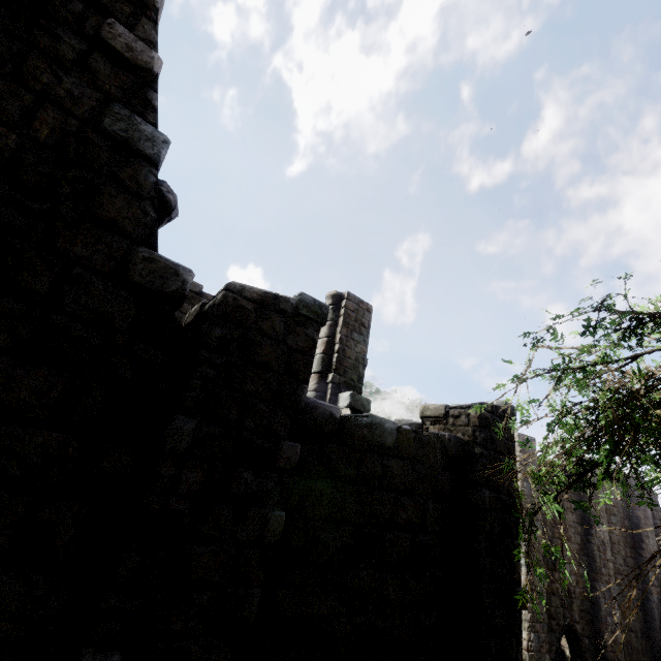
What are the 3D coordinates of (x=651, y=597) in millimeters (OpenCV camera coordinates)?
(17056, 14200, 17578)

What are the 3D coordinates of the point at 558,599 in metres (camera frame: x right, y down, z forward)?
(10.78, 12.74, 15.65)

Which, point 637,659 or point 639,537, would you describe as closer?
point 637,659

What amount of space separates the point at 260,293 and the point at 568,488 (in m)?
3.41

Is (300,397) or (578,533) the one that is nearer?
(300,397)

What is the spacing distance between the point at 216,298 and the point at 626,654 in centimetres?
2574

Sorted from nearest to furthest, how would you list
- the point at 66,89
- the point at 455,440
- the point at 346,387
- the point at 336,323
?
the point at 66,89, the point at 455,440, the point at 346,387, the point at 336,323

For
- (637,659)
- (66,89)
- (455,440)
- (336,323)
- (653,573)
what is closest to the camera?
(66,89)

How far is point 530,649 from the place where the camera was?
13867mm

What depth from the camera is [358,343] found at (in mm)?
11203

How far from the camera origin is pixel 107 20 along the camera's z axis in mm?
3686

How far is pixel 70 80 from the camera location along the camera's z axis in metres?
3.37

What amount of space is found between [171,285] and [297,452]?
226 centimetres

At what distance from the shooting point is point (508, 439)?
6441 mm

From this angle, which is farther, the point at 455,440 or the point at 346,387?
the point at 346,387

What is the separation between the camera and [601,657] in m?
15.4

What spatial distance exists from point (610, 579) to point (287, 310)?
23396 mm

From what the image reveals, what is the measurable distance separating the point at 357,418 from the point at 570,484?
9.20 ft

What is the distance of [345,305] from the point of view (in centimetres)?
1118

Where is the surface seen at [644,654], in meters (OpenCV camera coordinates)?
(15.85, 16.32, 16.66)

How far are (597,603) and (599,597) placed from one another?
0.31 meters

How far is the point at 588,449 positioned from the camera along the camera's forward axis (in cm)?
274

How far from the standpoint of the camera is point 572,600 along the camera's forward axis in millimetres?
15945
